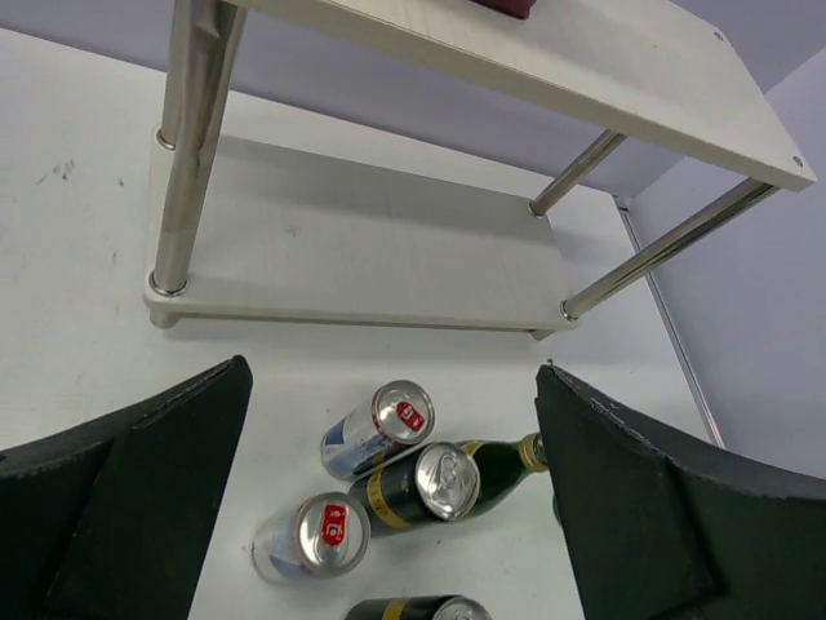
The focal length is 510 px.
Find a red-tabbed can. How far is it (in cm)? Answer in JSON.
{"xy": [396, 419], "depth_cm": 38.5}
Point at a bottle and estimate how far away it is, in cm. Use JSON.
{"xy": [506, 464], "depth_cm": 38.9}
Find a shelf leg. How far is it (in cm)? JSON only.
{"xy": [750, 193], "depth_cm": 44.7}
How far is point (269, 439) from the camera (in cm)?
46.3
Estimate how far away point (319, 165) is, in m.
0.56
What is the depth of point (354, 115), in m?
0.70
